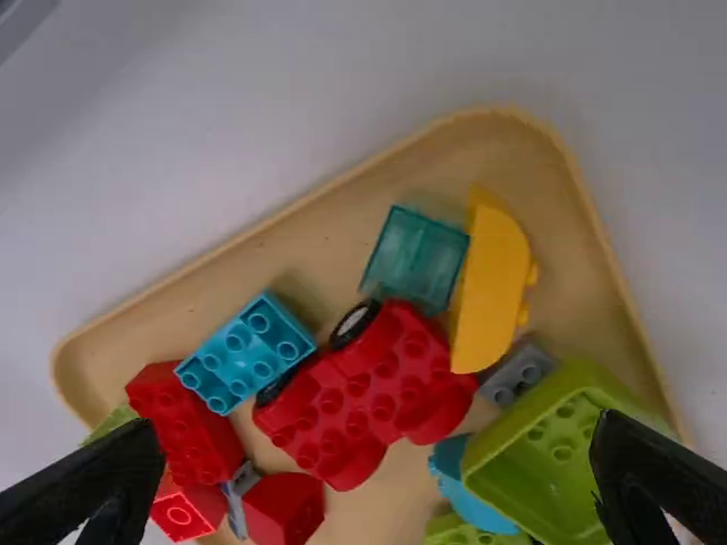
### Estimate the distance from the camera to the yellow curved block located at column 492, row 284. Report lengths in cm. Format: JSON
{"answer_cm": 15.4}

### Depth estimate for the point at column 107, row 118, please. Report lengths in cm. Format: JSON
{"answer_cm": 18.2}

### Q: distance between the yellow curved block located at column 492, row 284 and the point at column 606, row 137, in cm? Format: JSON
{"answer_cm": 6.9}

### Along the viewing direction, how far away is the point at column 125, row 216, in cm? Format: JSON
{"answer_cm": 19.9}

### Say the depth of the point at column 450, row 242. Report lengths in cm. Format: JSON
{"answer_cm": 16.5}

